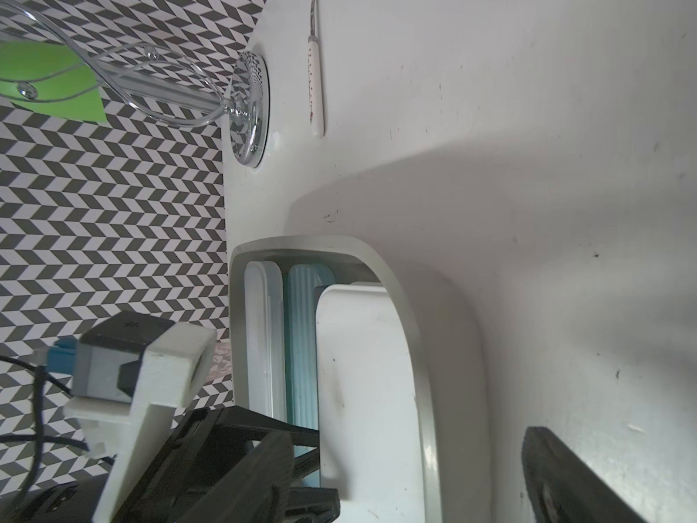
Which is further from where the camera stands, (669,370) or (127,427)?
(127,427)

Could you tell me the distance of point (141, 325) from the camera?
0.158 m

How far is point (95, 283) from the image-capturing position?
670 mm

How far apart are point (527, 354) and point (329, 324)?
0.106 metres

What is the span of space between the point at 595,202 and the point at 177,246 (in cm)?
79.5

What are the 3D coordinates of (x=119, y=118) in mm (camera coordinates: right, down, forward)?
(-452, -266, 652)

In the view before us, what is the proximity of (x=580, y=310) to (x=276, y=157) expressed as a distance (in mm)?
356

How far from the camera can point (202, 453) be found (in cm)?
17.9

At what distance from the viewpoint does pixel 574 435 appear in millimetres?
110

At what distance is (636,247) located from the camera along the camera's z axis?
0.094m

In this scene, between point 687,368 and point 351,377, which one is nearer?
point 687,368

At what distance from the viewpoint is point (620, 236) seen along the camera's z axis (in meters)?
0.098

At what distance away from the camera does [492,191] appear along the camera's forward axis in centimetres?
14.0

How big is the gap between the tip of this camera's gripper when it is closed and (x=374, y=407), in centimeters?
6.2

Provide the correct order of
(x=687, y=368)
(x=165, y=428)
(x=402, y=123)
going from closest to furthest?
(x=687, y=368), (x=165, y=428), (x=402, y=123)

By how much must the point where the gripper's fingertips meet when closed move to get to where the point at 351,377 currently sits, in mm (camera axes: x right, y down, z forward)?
(-13, 8, 73)

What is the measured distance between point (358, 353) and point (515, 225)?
0.101 metres

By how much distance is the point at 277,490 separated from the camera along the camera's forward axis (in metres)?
0.086

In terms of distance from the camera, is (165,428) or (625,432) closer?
(625,432)

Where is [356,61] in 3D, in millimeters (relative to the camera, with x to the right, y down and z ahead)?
(9, -147, 235)

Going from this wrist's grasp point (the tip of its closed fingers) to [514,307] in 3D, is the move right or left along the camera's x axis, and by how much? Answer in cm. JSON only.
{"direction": "right", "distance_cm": 6.4}

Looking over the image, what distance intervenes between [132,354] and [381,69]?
0.713ft

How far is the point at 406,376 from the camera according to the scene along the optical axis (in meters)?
0.134

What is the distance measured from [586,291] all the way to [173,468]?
0.709 feet

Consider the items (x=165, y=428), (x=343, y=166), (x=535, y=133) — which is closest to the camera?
(x=535, y=133)

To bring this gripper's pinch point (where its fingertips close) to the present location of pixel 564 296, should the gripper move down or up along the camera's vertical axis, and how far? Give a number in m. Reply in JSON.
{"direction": "up", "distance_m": 0.040}

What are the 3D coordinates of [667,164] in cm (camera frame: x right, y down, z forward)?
(10.8, -3.1, 8.8)
